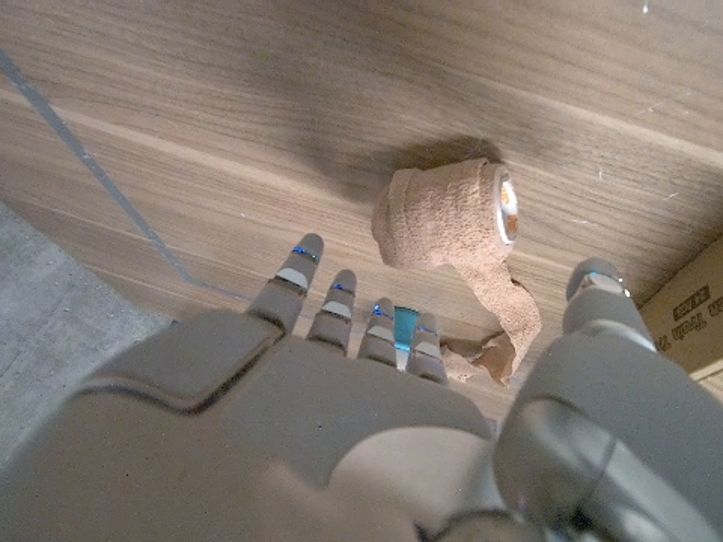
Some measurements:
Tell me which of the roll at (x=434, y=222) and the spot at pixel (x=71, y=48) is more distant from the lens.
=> spot at pixel (x=71, y=48)
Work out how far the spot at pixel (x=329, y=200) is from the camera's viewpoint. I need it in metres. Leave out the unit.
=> 0.265
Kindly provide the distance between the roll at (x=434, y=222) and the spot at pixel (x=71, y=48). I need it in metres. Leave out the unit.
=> 0.242
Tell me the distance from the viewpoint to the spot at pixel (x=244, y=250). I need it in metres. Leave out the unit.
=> 0.383
